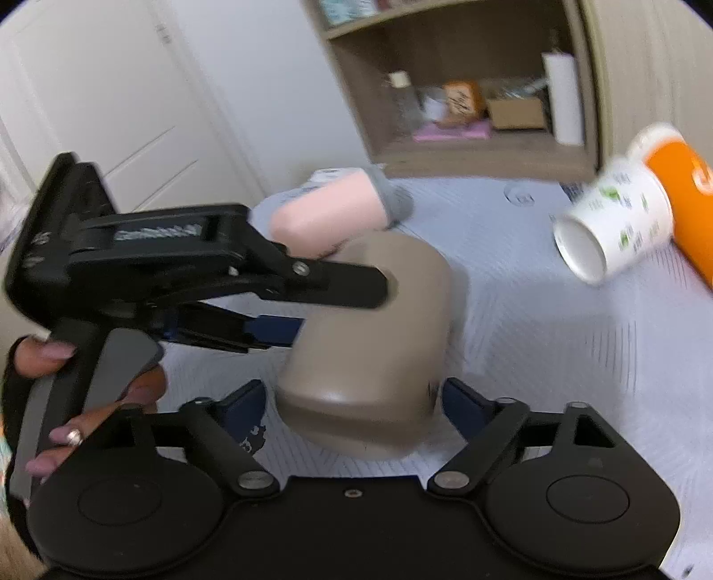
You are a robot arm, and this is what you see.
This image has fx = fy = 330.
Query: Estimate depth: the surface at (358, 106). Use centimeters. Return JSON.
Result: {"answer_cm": 62.1}
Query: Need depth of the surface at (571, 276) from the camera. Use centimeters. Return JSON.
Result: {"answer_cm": 19.4}
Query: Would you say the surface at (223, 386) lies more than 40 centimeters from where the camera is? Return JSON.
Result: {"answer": false}
